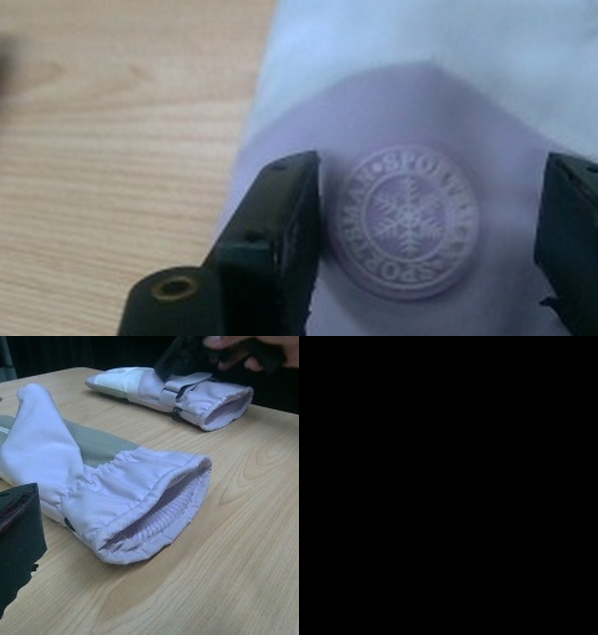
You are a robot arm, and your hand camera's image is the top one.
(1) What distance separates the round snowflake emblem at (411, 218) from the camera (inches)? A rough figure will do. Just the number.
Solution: 4
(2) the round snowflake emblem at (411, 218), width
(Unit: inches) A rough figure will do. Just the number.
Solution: 1
